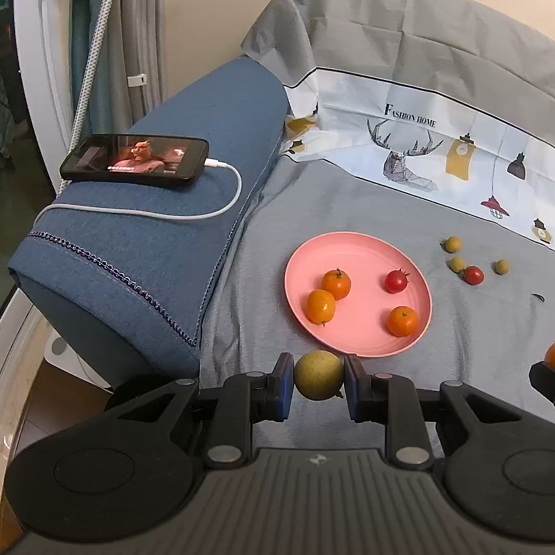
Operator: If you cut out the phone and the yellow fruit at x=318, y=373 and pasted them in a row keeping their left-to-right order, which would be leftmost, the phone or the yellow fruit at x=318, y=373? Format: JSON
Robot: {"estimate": "the phone"}
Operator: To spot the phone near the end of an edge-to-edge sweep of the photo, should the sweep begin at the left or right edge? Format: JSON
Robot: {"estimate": "right"}
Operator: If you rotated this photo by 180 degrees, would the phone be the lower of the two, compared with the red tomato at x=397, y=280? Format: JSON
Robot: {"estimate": "yes"}
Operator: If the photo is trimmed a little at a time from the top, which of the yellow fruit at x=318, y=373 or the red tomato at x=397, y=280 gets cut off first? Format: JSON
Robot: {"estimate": "the red tomato"}
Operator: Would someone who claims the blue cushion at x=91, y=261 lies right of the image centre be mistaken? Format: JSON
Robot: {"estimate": "yes"}
